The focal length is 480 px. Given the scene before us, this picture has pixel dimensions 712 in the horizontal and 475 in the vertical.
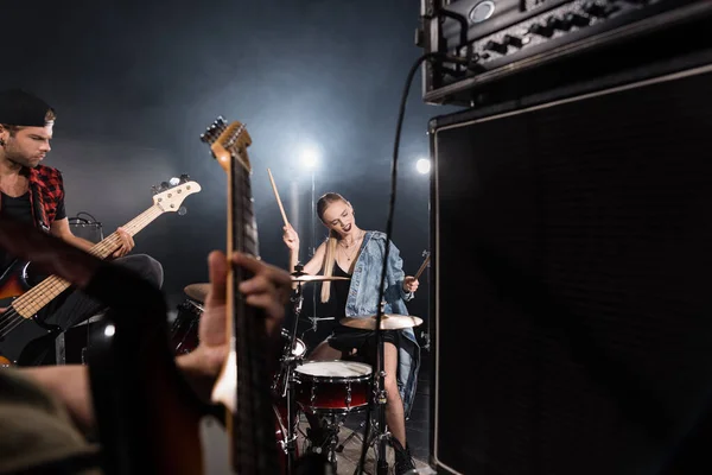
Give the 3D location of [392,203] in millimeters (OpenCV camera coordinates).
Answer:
(72, -67, 953)

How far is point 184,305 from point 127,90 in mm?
2929

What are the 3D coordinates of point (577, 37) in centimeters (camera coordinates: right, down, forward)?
(33, -30, 71)

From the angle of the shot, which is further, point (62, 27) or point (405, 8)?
point (405, 8)

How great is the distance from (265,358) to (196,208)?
16.2ft

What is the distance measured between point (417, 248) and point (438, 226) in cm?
508

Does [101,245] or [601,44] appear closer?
[601,44]

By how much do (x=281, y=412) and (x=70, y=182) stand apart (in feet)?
10.9

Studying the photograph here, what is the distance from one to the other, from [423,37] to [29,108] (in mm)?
2725

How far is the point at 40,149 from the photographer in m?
2.77

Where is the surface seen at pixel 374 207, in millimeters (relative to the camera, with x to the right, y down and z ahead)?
(231, -380, 6004)

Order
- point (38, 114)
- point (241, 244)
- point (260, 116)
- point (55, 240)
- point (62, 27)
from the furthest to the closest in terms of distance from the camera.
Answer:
point (260, 116) → point (62, 27) → point (38, 114) → point (241, 244) → point (55, 240)

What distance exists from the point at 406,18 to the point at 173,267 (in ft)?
13.0

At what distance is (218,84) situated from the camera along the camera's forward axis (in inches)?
211

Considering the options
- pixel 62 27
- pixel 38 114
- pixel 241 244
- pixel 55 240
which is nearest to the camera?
pixel 55 240

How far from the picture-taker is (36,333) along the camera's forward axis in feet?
9.43

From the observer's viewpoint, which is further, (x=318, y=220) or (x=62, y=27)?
(x=318, y=220)

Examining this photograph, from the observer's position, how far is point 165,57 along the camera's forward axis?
5086 millimetres

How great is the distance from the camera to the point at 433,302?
1.05m

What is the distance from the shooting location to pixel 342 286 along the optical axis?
158 inches

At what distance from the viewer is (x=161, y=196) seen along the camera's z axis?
3.68 metres

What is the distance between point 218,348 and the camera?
2.60 ft

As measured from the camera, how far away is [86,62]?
15.3 feet
